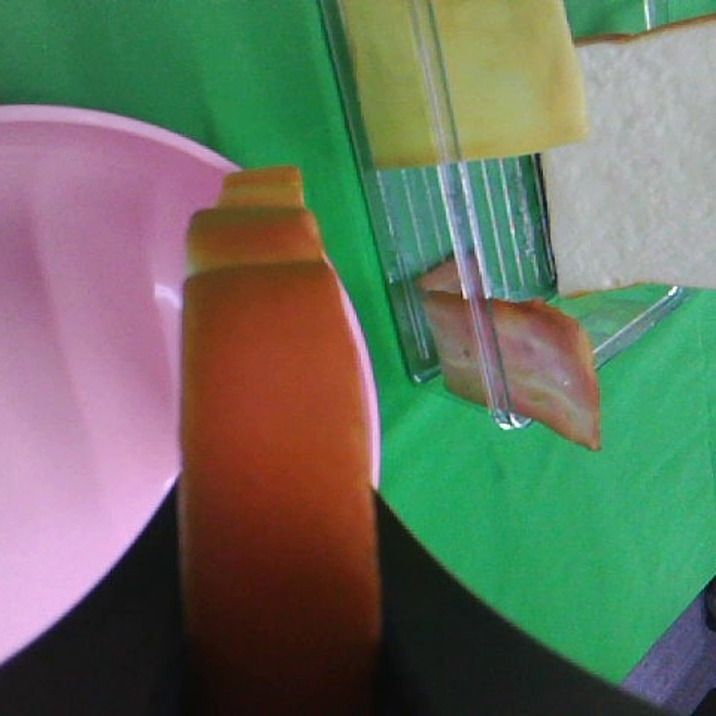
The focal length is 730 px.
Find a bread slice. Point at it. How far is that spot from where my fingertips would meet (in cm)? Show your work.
Where the fingertips would meet: at (264, 518), depth ≈ 12.1 cm
Bread slice: at (648, 194), depth ≈ 28.8 cm
Ahead = object depth − fingertip depth = 28.8 − 12.1 = 16.7 cm
Right of the fingertips ≈ 14.9 cm
Down from the fingertips ≈ -8.2 cm
Straight-line distance = √(ahead² + right² + down²) = √(16.7² + 14.9² + (-8.2)²) = 23.8 cm
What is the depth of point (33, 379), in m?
0.192
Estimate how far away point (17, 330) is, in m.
0.188
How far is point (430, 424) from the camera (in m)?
0.301
